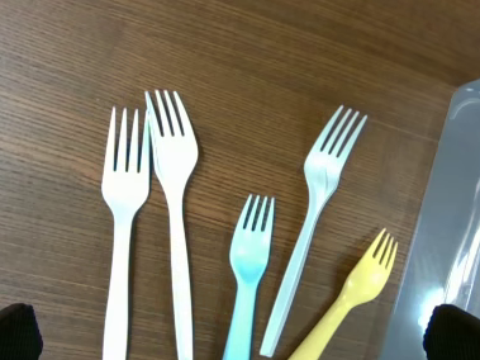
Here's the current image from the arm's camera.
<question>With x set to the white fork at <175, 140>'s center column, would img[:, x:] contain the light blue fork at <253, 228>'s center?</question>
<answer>yes</answer>
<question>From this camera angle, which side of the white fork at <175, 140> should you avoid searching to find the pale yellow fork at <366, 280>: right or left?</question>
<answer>left</answer>
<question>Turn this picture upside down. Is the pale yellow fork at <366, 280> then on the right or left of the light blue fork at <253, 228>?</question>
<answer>left</answer>
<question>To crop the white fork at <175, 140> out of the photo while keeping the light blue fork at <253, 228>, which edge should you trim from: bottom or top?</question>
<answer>top</answer>
